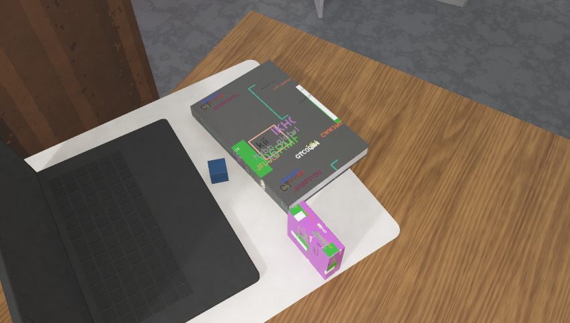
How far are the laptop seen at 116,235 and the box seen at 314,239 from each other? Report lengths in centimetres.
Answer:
Approx. 28 cm.
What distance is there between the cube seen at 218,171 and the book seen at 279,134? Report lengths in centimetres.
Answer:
Approx. 11 cm.
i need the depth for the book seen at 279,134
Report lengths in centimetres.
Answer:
Approx. 78 cm.
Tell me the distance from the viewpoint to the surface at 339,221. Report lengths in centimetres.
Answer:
Approx. 72 cm.
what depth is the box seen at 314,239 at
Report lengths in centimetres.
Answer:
Approx. 62 cm.
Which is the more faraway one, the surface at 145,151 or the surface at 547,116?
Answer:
The surface at 547,116.
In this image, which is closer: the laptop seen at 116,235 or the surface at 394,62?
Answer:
The laptop seen at 116,235.
